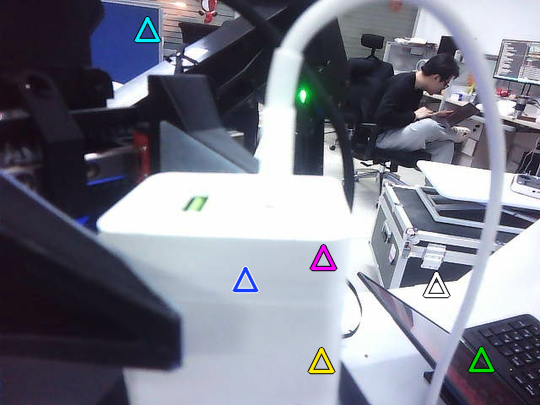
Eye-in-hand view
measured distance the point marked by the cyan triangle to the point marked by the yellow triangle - 2500 millimeters
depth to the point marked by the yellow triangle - 73 millimeters
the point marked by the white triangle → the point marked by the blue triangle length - 736 millimeters
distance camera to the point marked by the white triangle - 721 millimeters
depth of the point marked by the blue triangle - 65 millimeters
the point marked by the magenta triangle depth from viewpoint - 63 millimeters
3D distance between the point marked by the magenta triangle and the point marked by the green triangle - 593 millimeters
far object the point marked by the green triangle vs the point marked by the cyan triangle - the point marked by the cyan triangle
